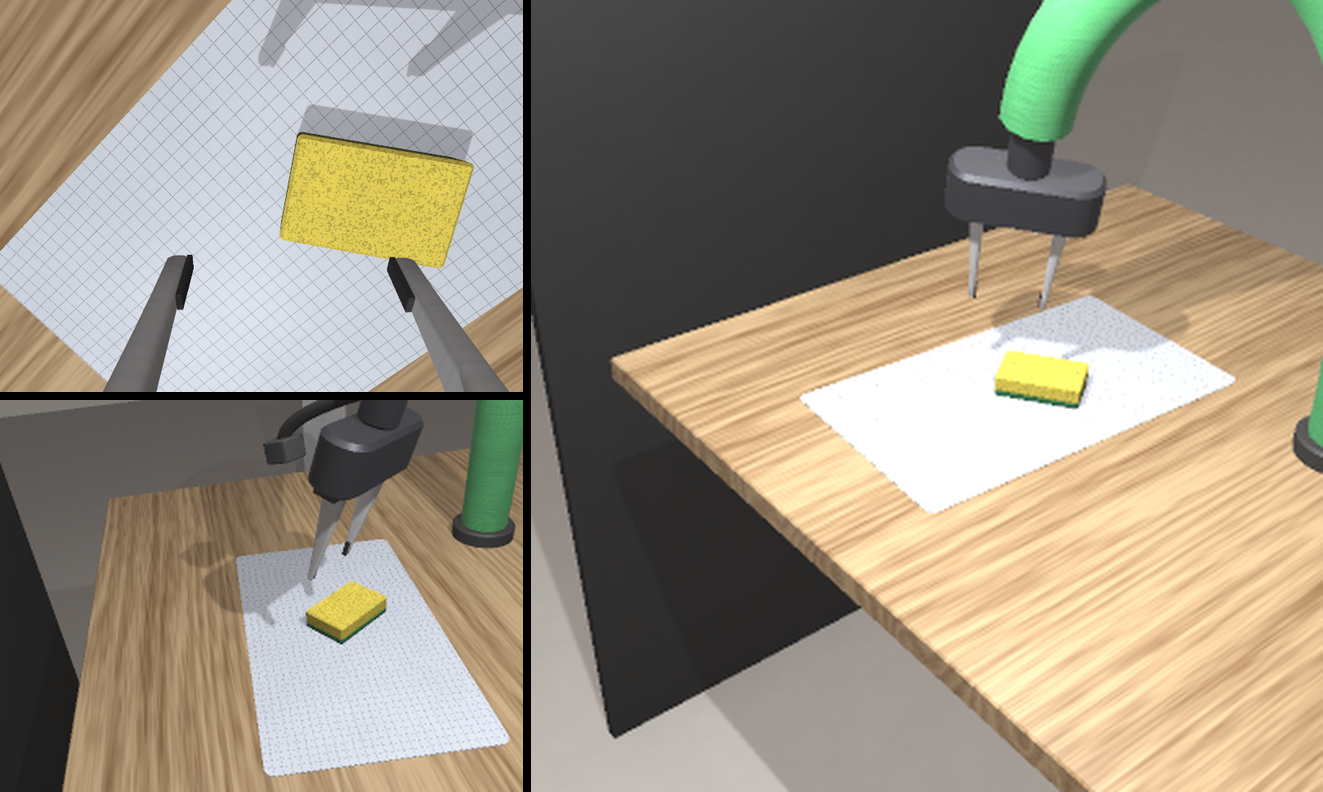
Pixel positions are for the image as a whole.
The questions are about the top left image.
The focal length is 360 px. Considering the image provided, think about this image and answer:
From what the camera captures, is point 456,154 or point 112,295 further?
point 112,295

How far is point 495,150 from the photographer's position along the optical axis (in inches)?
7.94

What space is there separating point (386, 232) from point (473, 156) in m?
0.07

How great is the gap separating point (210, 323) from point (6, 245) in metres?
0.15

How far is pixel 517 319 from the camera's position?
0.736 ft

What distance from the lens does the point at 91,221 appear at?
23.3 centimetres

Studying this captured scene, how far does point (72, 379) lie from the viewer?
10.39 inches

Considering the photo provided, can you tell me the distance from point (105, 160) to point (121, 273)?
0.247 ft

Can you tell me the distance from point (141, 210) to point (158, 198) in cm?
1.4

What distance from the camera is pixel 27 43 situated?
0.692 feet

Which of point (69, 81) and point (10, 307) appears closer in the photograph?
point (69, 81)

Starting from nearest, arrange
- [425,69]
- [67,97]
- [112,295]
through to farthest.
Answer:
[425,69], [67,97], [112,295]

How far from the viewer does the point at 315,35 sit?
0.643 ft

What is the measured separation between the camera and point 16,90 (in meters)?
0.22

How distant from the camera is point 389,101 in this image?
201 mm

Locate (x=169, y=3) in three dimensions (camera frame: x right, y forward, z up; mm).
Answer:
(-50, 199, 106)

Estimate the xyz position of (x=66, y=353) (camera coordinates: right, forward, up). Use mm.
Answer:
(-140, 259, -113)
